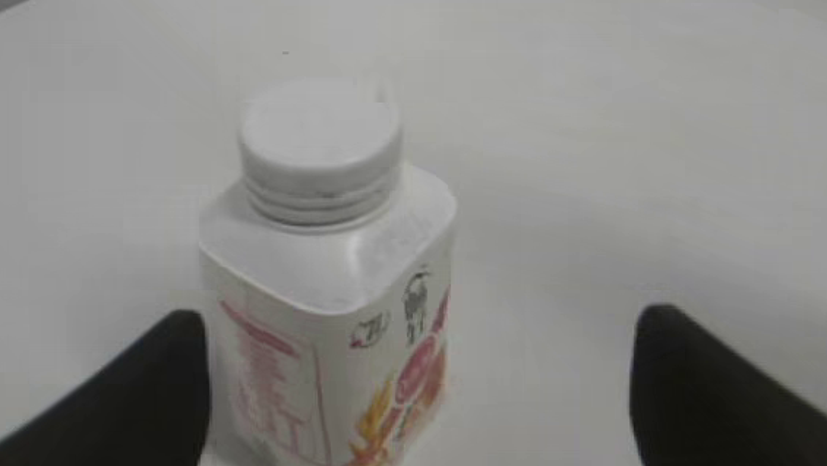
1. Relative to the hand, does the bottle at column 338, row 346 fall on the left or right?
left
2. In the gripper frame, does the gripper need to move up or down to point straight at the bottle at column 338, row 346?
down
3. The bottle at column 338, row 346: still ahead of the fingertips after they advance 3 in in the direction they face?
no
